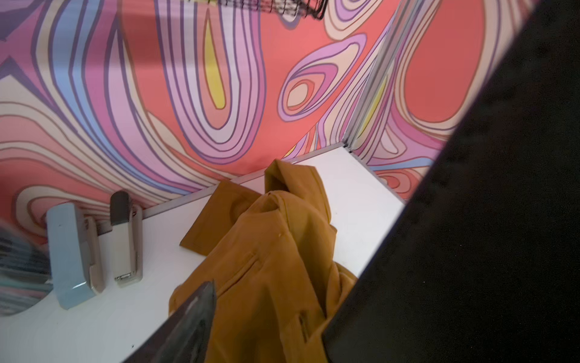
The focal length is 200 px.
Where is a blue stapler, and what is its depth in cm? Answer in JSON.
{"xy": [73, 240], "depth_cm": 31.2}
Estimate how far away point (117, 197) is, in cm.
37.0
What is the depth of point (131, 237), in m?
0.35
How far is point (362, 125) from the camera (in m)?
0.71
